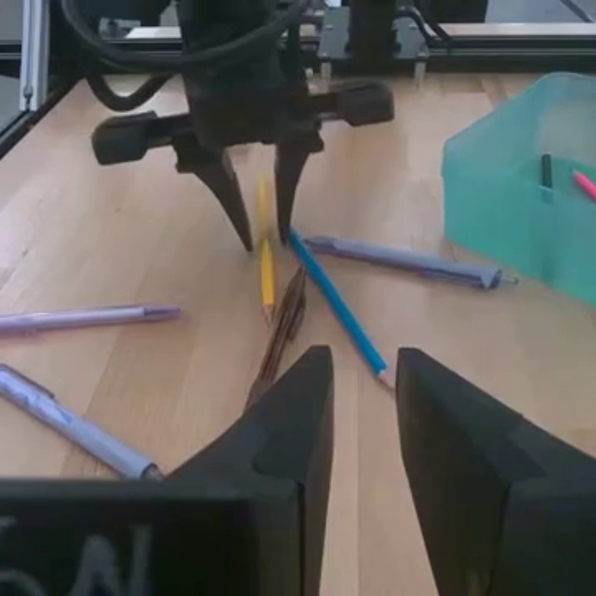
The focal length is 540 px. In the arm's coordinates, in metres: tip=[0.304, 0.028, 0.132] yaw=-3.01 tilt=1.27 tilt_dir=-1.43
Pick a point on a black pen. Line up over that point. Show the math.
Black pen: pixel (545, 171)
Where the gripper would land: below the picture
Error right in the picture ≈ 0.182 m
Error up in the picture ≈ 0.345 m
Picture right, in the arm's axes = (cos(yaw), sin(yaw)) = (cos(-3.01), sin(-3.01)) = (-0.991, -0.131)
Picture up, in the arm's axes = (-sin(yaw), cos(yaw)) = (0.131, -0.991)
Move = error right * picture right + error up * picture up = 0.182 * (-0.991, -0.131) + 0.345 * (0.131, -0.991) = (-0.135, -0.366) m
New position = tip + move = (0.304, 0.028) + (-0.135, -0.366) = (0.169, -0.338) m
Length of the move = sqrt((-0.135)^2 + (-0.366)^2) = 0.390 m
Lined up before the move (within 0.02 m)? 0.390 >= 0.02, so no
